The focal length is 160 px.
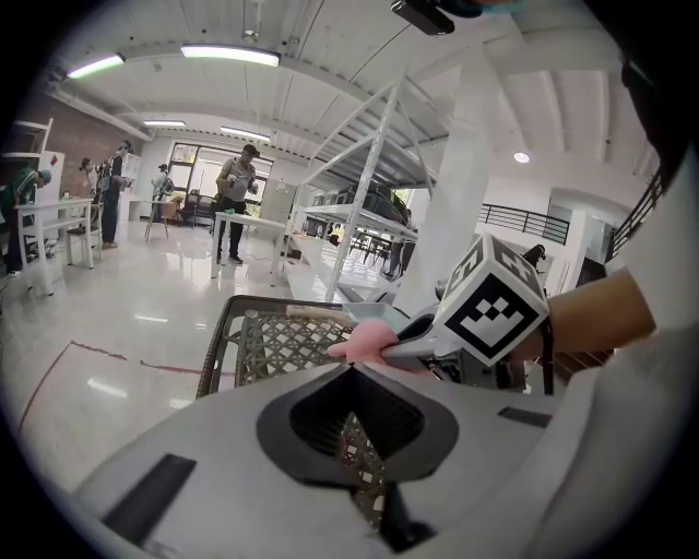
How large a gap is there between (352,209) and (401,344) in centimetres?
71.9

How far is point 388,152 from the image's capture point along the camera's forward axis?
81.4 cm

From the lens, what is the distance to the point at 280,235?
76.91 inches

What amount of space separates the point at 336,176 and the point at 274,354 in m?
1.755

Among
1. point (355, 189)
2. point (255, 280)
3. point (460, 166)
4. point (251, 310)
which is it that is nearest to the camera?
point (251, 310)

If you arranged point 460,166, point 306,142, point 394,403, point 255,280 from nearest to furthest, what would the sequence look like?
point 394,403, point 460,166, point 255,280, point 306,142

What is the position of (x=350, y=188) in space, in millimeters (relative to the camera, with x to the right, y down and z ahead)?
(8, -730, 1190)

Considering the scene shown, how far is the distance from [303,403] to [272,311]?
0.395m

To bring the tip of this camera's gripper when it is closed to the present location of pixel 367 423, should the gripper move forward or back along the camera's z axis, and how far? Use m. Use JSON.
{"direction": "back", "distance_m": 0.027}

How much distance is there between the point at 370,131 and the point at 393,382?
179.0 cm

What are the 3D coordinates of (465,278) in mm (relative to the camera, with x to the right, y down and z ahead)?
(88, -1, 109)

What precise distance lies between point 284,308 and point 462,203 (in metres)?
0.970

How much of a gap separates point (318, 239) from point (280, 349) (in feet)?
7.628

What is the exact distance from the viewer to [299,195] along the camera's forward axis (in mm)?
2376

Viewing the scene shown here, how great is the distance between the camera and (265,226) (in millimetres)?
1775

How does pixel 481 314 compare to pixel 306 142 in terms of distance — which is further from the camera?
pixel 306 142

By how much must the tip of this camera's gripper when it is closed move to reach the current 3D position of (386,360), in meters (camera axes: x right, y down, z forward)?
(0.042, 0.054, 0.094)

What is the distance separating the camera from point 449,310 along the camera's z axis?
11.0cm

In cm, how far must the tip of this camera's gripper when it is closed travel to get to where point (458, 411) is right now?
7.3

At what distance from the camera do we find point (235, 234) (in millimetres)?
2181

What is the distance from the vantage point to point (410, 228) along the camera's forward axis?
112.9 cm

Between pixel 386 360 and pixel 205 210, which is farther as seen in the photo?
pixel 205 210

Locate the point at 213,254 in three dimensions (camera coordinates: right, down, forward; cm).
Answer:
(-156.8, -30.0, 157.0)

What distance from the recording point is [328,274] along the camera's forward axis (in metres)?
1.028

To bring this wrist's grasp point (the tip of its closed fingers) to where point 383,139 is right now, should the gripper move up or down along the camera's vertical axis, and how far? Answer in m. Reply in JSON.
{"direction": "up", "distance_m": 0.762}

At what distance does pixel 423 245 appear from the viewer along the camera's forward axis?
0.908 metres

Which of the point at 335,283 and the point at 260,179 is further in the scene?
the point at 260,179
